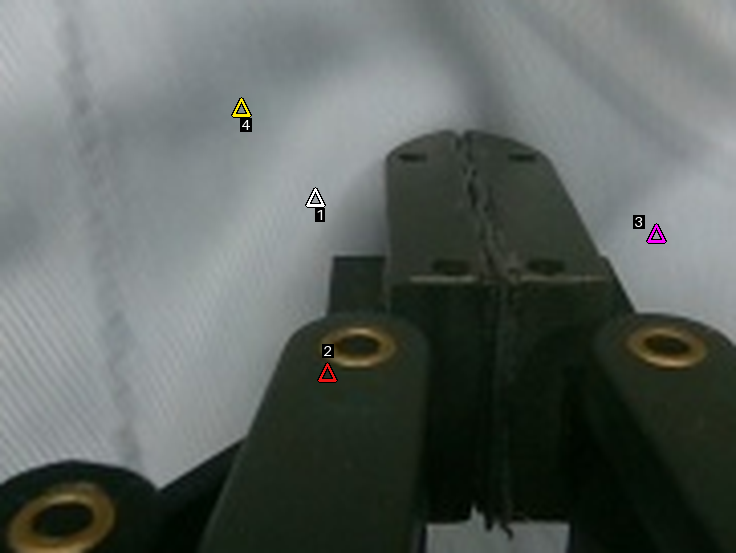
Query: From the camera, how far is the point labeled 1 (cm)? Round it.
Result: 12cm.
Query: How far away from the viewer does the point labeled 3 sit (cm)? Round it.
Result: 14cm.
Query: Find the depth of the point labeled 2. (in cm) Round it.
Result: 7cm.
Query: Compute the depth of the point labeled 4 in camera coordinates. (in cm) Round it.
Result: 13cm.
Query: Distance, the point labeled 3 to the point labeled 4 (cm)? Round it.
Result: 7cm.
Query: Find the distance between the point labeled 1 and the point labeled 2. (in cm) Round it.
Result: 5cm.
